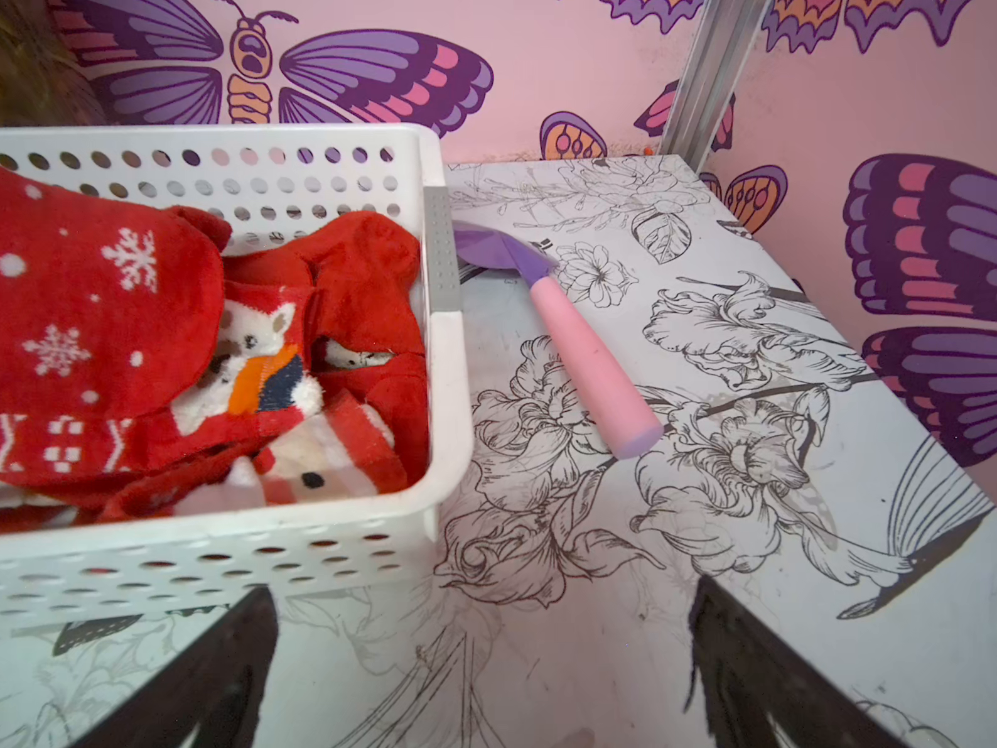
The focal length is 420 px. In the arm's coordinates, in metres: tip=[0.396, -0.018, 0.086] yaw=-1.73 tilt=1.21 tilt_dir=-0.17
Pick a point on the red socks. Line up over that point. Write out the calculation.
Red socks: pixel (40, 312)
Going straight down, the gripper lands at: (479, 677)
Error right in the picture ≈ -0.145 m
Error up in the picture ≈ 0.078 m
Picture right, in the arm's axes = (cos(yaw), sin(yaw)) = (cos(-1.73), sin(-1.73)) = (-0.159, -0.987)
Picture up, in the arm's axes = (-sin(yaw), cos(yaw)) = (0.987, -0.159)
Move = error right × picture right + error up × picture up = -0.145 × (-0.159, -0.987) + 0.078 × (0.987, -0.159) = (0.100, 0.131) m
Goal = tip + move = (0.396, -0.018) + (0.100, 0.131) = (0.496, 0.113) m
Distance to move = √(0.100² + 0.131²) = 0.165 m
Already lined up (within 0.02 m)? 0.165 ≥ 0.02, so no
